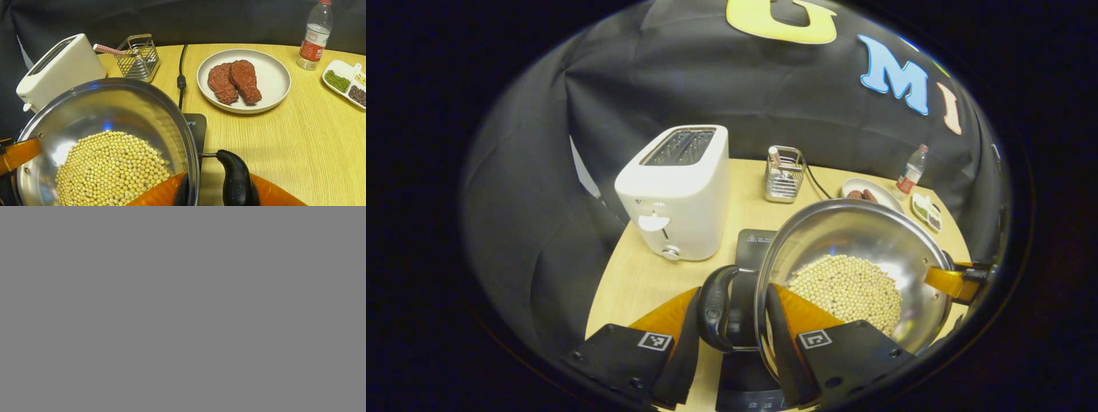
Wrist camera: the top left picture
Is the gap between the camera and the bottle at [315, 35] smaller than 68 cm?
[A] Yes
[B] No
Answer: A
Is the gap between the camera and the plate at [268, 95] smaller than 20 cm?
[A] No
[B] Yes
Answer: A
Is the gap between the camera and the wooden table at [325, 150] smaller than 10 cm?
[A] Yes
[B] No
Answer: B
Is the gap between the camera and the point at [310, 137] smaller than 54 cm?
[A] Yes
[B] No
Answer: A
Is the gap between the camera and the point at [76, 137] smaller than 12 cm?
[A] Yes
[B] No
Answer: B
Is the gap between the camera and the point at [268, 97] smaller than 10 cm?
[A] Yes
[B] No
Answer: B
